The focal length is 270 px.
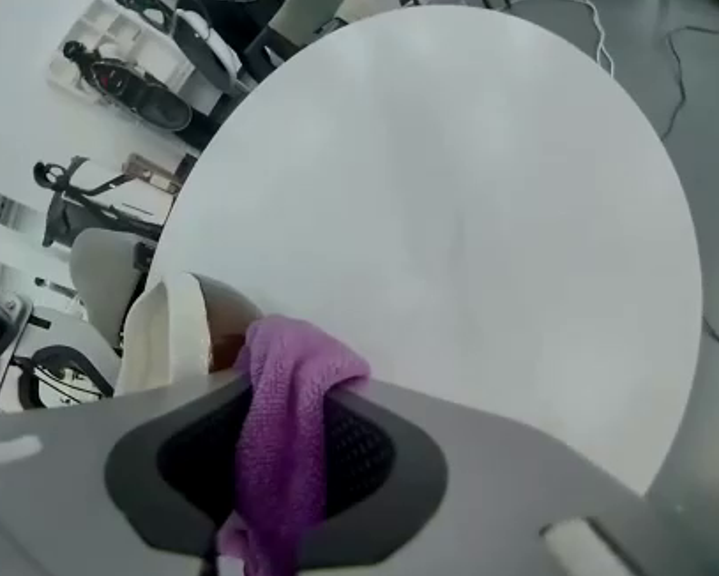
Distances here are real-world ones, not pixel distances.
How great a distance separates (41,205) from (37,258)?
3.009ft

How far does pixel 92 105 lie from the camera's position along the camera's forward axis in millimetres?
1384

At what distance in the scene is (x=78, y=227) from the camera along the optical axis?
1.136 meters

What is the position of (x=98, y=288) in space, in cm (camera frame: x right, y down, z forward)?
(-91.6, 4.7, 67.4)

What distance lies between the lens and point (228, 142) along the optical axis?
28.2 cm

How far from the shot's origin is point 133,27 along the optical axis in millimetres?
1222

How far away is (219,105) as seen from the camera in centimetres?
245.1

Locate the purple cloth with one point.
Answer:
[290, 389]

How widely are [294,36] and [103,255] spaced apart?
970mm

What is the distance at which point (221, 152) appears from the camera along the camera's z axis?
285 mm

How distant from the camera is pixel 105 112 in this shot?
59.46 inches

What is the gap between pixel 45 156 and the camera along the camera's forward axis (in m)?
1.255

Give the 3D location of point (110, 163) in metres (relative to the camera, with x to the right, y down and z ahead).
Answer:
(-2.570, -1.248, 1.805)

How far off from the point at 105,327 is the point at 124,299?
142 mm
